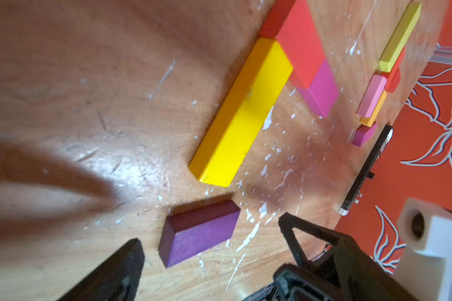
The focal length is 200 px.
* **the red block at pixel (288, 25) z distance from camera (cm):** 11.5
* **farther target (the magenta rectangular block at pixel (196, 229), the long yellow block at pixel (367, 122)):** long yellow block
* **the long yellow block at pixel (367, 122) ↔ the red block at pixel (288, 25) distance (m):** 0.303
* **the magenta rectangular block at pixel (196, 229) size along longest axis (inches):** 2.5
